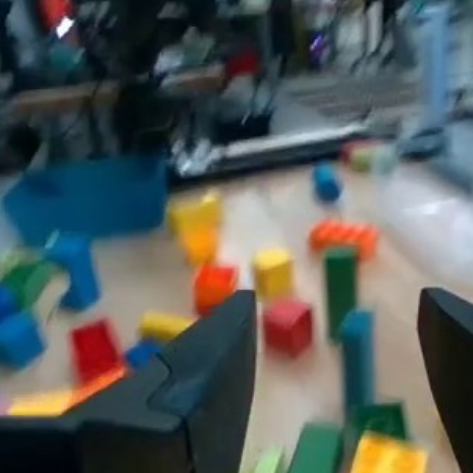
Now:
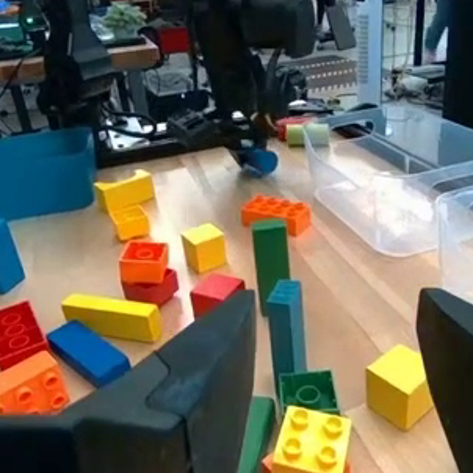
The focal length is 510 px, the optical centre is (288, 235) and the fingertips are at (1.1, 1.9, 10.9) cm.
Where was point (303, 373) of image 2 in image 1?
[374, 404]
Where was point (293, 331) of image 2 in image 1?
[365, 361]
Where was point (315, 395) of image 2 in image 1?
[385, 426]
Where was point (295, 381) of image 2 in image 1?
[365, 412]
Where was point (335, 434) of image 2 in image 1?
[409, 471]
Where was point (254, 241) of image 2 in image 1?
[324, 268]
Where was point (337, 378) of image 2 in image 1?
[408, 410]
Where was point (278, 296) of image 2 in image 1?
[348, 326]
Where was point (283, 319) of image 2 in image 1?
[354, 349]
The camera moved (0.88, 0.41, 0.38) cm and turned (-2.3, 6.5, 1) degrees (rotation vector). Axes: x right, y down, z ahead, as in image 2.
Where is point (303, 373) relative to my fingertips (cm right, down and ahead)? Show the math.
In image 1: (374, 404)
Lens distortion: small, but there's too little parallax to triangulate reliably
Depth ~ 30.3 cm
Right of the camera = (x - centre x) * depth / focal length = (303 - 288) * 30.3 / 510 = 0.9 cm
Down from the camera = (y - centre y) * depth / focal length = (373 - 235) * 30.3 / 510 = 8.2 cm
Offset = (right, down, depth) - fingertips = (0.9, 8.2, 30.3) - (1.1, 1.9, 10.9) = (-0.2, 6.3, 19.4) cm
If I closed now, would that point be between the fingertips? no
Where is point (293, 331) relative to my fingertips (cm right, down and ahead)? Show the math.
In image 1: (365, 361)
Lens distortion: small
With the camera's turn undone = (365, 361) rotated by (2.3, -6.5, -1) degrees = (308, 337)
Parallax in x = 308 - 293 = 15 px
Pixels from centre = 308 - 288 = 20 px
Depth = (focal length * move right - pixels from centre * move ahead) / parallax = (510 * 0.88 - 20 * 0.38) / 15 = (448.8 - 7.6) / 15 = 441.2 / 15 = 29.4 cm
Right of the camera = (x - centre x) * depth / focal length = (293 - 288) * 29.4 / 510 = 0.3 cm
Down from the camera = (y - centre y) * depth / focal length = (331 - 235) * 29.4 / 510 = 5.5 cm
Offset = (right, down, depth) - fingertips = (0.3, 5.5, 29.4) - (1.1, 1.9, 10.9) = (-0.8, 3.6, 18.5) cm
If I closed now, would that point be between the fingertips? no
